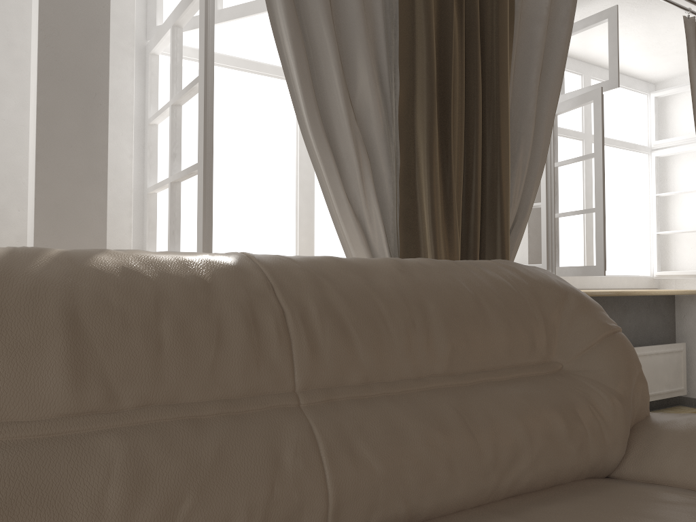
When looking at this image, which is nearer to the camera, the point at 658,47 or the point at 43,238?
the point at 43,238

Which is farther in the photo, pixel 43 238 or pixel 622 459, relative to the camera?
pixel 43 238

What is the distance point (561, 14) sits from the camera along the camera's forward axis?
8.32 feet

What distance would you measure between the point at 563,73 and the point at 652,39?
1.49 m

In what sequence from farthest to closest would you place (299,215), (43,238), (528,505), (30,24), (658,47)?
(658,47) → (299,215) → (30,24) → (43,238) → (528,505)

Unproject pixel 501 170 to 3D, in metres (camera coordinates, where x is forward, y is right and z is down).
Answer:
(2.14, 0.54, -0.32)

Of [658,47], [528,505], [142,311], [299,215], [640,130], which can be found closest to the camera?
[142,311]

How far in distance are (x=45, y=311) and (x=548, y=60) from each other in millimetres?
2288

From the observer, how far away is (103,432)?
2.48 feet

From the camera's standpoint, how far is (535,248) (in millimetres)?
2924

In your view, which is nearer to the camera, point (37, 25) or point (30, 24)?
point (37, 25)

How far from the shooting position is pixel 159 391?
817 millimetres

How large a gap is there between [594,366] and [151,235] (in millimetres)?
1713

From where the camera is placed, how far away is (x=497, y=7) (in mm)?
2190

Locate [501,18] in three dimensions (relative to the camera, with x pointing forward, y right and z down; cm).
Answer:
(219, 56, -88)

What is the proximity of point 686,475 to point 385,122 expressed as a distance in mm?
1324

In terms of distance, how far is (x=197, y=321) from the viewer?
88 cm

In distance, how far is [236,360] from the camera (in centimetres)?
89

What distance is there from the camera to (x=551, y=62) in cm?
249

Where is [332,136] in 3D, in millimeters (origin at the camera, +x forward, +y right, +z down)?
(1939, -49, -399)

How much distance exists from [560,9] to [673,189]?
2297mm

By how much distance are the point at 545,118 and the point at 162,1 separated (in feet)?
5.30

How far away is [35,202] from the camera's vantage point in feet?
5.76
